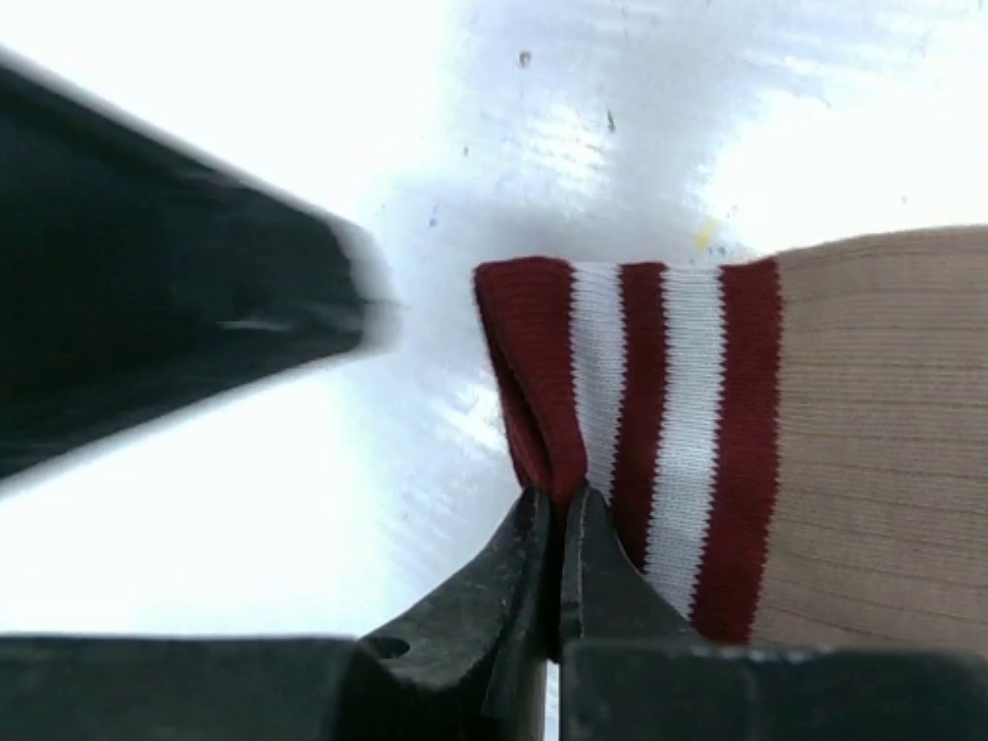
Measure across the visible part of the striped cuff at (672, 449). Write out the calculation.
Actual span ~ 4.8 cm
Opposite edges: (510, 449), (775, 449)
Span in pixels = 775 - 510 = 265 px
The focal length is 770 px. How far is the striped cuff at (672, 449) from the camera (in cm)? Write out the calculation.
Depth = focal length * actual span / span in pixels = 770 * 4.8 / 265 = 13.9 cm
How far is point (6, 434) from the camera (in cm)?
6.6
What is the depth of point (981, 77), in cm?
12.2
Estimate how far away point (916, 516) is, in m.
0.13
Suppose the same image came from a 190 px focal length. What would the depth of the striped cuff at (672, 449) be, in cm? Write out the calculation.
Depth = focal length * actual span / span in pixels = 190 * 4.8 / 265 = 3.4 cm
